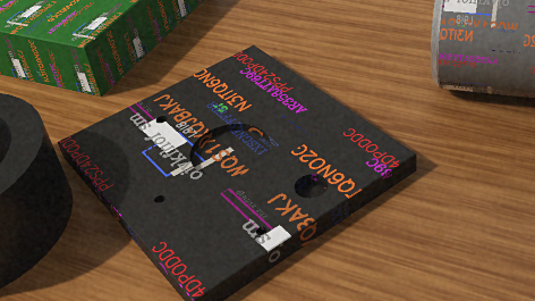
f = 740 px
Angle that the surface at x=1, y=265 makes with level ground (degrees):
90
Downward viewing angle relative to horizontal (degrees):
40
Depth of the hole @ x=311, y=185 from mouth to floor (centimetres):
0.7
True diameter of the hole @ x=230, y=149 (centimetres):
4.4
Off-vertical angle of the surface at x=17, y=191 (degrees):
0
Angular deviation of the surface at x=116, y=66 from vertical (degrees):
0
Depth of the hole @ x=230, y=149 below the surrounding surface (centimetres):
0.5
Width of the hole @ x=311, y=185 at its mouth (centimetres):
1.7
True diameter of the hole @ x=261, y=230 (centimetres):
0.5
